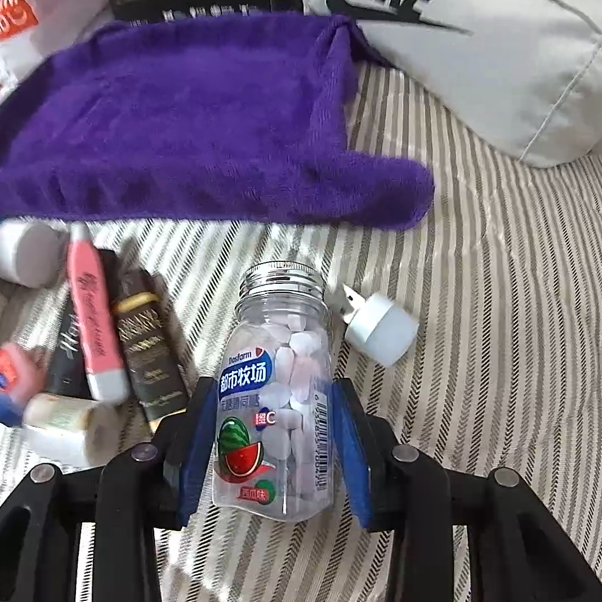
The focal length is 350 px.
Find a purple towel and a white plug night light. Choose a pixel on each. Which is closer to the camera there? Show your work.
Purple towel: pixel (178, 125), depth ≈ 20.3 cm
White plug night light: pixel (381, 328), depth ≈ 11.9 cm
Depths: 11.9 < 20.3
Answer: white plug night light
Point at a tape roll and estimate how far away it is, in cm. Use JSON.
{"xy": [66, 423], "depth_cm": 10.2}
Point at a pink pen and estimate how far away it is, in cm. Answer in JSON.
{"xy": [94, 322], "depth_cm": 13.3}
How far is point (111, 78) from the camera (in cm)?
25.4
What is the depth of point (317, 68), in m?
0.211
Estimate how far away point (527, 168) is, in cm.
17.8
